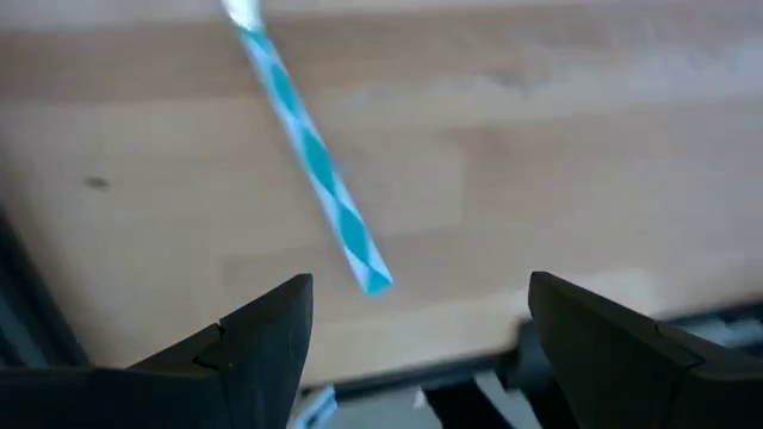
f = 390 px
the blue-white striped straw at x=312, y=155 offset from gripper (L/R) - Left: 0.039 metres
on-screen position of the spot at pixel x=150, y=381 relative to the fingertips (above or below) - Below
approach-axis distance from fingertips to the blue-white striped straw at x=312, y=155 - 0.059 metres
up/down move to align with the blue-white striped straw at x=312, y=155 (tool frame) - Up: 0.026 metres
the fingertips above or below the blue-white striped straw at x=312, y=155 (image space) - Below
